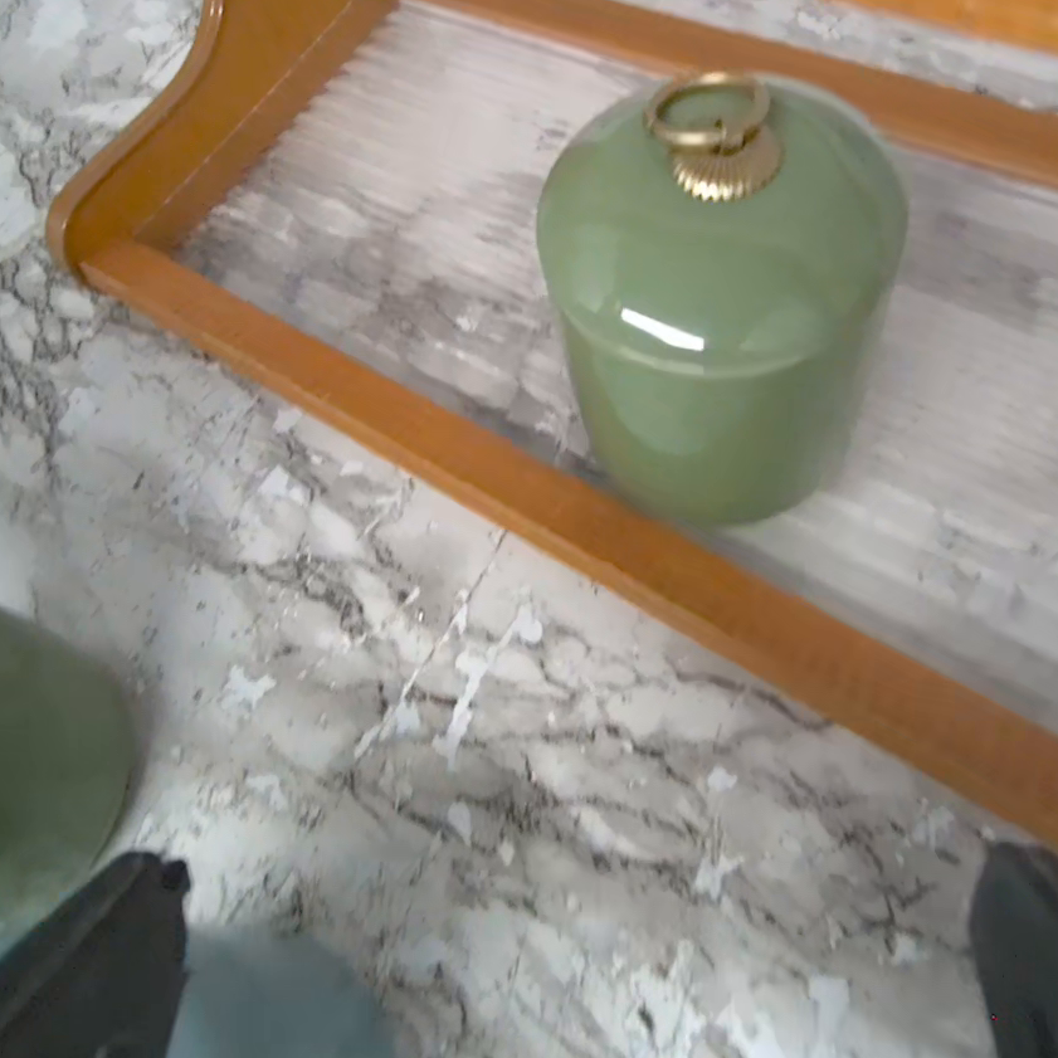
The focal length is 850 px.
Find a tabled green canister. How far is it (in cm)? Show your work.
Location: (723, 195)
Edge pixels: (538, 244), (874, 339)
Size in pixels = √((874 − 538)² + (339 − 244)²) = 349 px
True size ≈ 6.9 cm
Distance = focal length × true size ÷ size in pixels = 850 × 6.9 ÷ 349 = 16.8 cm
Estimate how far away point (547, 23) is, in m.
0.334
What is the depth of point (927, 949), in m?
0.183
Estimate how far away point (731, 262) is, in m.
0.156
